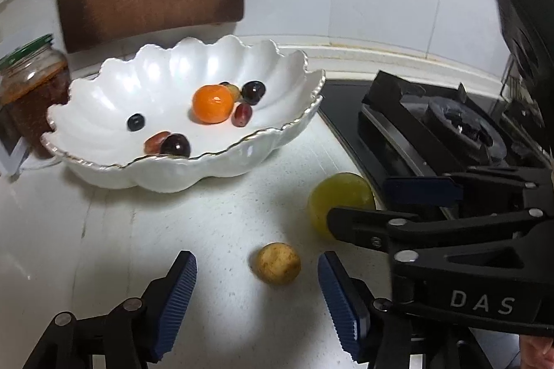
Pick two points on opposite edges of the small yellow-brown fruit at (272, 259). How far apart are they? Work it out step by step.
Actual span ~ 2.7 cm
Opposite edges: (264, 245), (287, 283)
Apparent span = sqrt((287 - 264)**2 + (283 - 245)**2) = 44 px
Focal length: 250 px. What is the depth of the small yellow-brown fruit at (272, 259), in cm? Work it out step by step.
Distance = focal length * actual span / apparent span = 250 * 2.7 / 44 = 15.3 cm
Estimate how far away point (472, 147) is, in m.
0.184
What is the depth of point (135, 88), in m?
0.294
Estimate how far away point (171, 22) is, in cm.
27.5
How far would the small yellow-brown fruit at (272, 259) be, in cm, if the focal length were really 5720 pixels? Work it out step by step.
Distance = focal length * actual span / apparent span = 5720 * 2.7 / 44 = 351.0 cm
